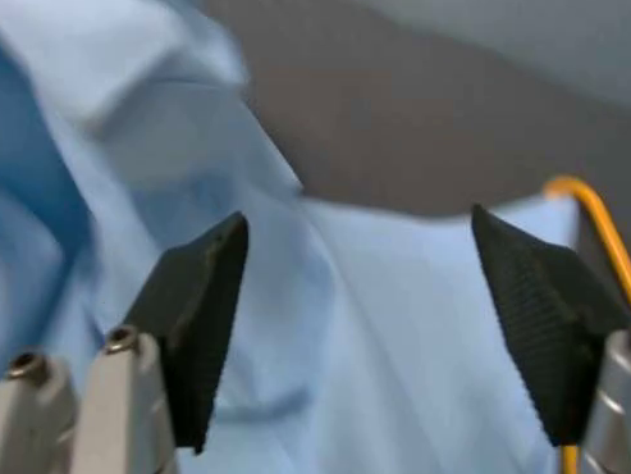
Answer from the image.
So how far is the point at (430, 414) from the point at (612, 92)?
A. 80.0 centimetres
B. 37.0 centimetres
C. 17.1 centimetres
B. 37.0 centimetres
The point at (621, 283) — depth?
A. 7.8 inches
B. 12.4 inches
B. 12.4 inches
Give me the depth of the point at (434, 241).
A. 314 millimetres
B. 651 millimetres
A. 314 millimetres
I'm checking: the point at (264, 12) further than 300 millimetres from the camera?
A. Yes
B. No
A. Yes
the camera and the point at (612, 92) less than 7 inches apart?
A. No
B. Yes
A. No
